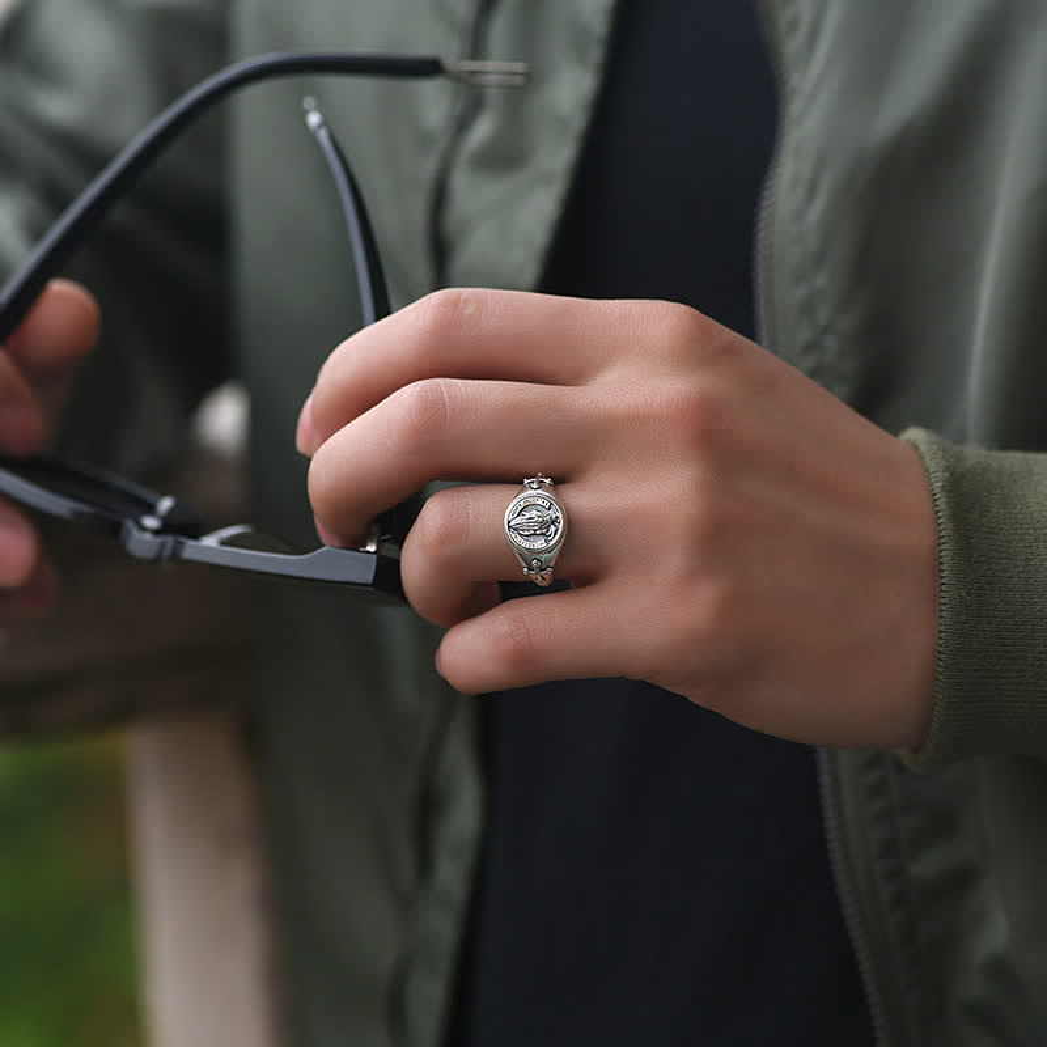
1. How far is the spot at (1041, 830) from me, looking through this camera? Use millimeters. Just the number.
403
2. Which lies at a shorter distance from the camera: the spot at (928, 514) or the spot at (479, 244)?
spot at (928, 514)
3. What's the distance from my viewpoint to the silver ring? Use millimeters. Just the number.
330
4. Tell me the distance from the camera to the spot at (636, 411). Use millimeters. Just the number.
337
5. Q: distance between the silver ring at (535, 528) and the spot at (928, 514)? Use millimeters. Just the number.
84
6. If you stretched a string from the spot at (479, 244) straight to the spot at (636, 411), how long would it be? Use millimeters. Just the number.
133
